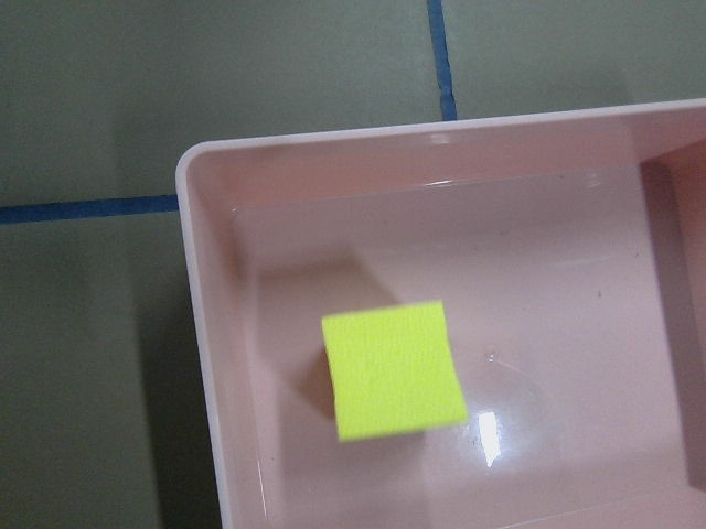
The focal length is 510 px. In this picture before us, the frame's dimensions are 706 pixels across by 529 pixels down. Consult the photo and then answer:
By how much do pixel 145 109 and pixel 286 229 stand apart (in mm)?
111

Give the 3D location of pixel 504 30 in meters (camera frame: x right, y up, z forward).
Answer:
(0.102, 0.160, 0.346)

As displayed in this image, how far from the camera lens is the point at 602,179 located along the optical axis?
1.142 ft

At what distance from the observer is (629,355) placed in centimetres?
34.3

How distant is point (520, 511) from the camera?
32.5 cm

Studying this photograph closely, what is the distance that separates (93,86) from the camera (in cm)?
30.6

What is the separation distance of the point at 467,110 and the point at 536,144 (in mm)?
78

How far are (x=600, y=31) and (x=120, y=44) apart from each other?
0.318 m

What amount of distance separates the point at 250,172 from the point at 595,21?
10.77 inches

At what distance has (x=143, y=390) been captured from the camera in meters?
0.300

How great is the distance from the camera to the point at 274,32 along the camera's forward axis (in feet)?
1.060

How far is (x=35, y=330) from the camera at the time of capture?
0.963 feet

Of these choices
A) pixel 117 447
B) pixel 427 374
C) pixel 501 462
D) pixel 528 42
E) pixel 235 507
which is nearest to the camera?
pixel 235 507

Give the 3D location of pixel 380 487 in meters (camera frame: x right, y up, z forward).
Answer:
(0.016, -0.134, 0.313)

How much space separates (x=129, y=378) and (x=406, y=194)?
7.88 inches

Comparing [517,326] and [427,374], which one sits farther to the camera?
[517,326]

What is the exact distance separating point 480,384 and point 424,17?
242mm

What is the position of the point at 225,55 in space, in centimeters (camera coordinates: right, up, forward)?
(-7.9, 13.1, 31.8)

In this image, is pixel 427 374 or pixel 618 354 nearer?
pixel 427 374

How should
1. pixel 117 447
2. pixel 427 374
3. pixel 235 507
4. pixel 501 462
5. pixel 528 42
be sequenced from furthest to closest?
pixel 528 42 → pixel 501 462 → pixel 117 447 → pixel 427 374 → pixel 235 507

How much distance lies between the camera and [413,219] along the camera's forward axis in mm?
326

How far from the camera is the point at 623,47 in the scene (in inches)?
14.11

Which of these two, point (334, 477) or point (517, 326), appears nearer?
point (334, 477)
